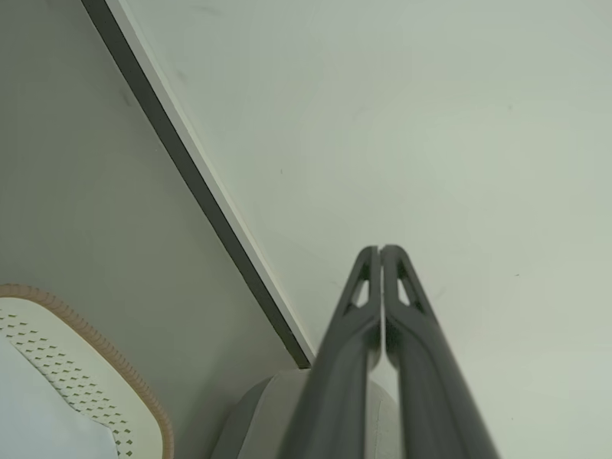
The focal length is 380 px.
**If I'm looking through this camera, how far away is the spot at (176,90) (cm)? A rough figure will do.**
~68 centimetres

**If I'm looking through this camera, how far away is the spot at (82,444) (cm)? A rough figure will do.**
~47 centimetres

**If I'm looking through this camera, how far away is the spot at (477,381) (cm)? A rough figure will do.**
~92 centimetres

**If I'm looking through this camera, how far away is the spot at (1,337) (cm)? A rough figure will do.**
~41 centimetres

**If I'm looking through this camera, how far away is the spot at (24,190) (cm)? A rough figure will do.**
~52 centimetres

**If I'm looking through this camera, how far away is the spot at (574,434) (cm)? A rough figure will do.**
~95 centimetres

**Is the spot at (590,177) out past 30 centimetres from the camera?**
yes

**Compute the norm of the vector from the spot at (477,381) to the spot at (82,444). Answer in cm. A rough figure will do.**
~84 centimetres

